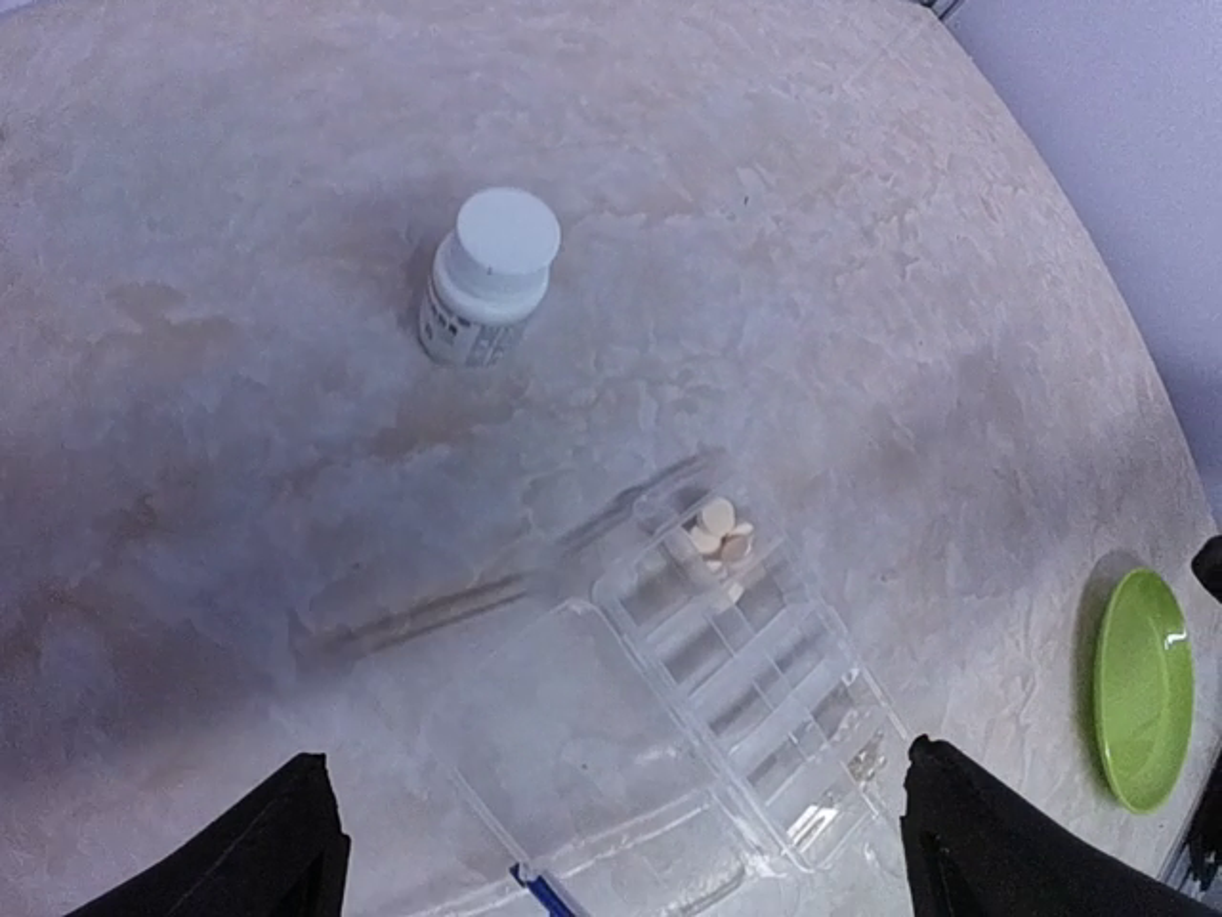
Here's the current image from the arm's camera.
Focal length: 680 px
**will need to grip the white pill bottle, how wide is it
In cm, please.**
3.3

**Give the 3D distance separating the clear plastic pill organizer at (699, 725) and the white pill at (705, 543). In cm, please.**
6.1

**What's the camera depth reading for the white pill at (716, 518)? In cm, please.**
22.7

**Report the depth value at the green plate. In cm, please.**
31.4

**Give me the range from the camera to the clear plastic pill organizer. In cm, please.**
20.9

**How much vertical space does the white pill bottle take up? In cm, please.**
5.9

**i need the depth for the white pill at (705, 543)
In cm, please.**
22.7

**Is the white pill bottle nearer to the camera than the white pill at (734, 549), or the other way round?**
white pill bottle

